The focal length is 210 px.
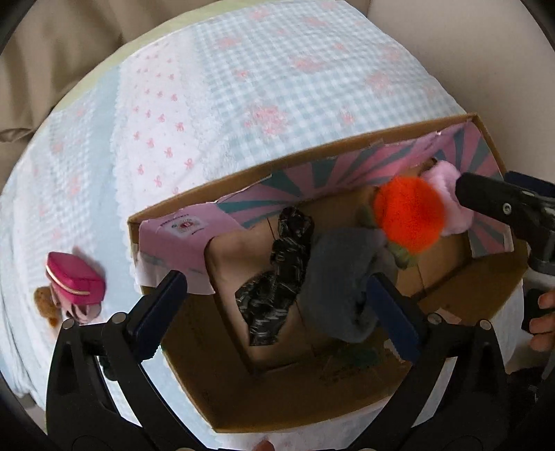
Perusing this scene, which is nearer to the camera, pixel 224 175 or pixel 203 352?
pixel 203 352

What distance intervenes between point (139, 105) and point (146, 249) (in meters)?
0.280

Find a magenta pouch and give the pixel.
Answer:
(75, 278)

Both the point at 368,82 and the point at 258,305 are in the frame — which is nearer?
the point at 258,305

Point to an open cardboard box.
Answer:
(264, 399)

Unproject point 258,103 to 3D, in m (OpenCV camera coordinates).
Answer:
(-0.025, -0.147, 0.248)

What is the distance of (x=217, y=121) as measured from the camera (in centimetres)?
24.6

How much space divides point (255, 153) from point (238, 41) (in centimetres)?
24.0

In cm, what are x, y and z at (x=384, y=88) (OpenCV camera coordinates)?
(16.2, -19.5, 25.0)

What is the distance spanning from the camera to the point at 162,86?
26.3cm

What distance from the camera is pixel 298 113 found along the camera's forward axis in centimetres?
24.3

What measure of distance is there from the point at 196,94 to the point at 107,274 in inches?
11.27

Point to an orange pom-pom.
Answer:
(409, 215)

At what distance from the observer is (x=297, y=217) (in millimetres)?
183

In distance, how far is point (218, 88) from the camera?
0.839 feet

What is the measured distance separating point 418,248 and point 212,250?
0.199 meters

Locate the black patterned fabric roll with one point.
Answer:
(278, 274)

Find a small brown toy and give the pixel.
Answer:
(43, 302)

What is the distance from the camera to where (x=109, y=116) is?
0.260 meters

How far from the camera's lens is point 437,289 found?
0.188 m

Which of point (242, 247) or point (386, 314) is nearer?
point (386, 314)

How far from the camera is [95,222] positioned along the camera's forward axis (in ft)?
0.757
